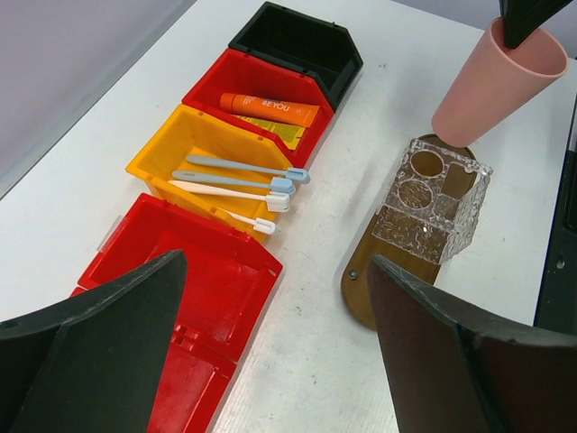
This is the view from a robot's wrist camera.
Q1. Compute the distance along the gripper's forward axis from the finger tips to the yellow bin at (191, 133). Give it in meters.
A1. around 0.328 m

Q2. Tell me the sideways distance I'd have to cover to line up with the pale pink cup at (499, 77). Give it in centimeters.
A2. right 21.3 cm

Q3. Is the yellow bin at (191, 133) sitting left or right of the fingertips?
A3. left

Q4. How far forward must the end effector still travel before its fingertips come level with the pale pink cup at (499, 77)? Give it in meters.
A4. around 0.252 m

